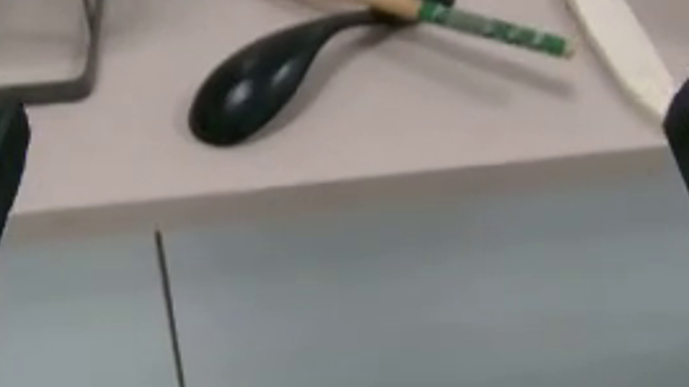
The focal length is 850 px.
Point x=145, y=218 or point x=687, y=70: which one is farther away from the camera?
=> point x=687, y=70
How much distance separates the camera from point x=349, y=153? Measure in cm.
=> approx. 35 centimeters
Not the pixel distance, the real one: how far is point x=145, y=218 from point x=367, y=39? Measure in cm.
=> approx. 15 centimeters
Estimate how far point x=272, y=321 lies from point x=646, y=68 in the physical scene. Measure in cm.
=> approx. 21 centimeters
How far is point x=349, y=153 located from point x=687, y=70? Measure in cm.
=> approx. 17 centimeters
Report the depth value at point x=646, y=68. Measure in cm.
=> approx. 39 centimeters
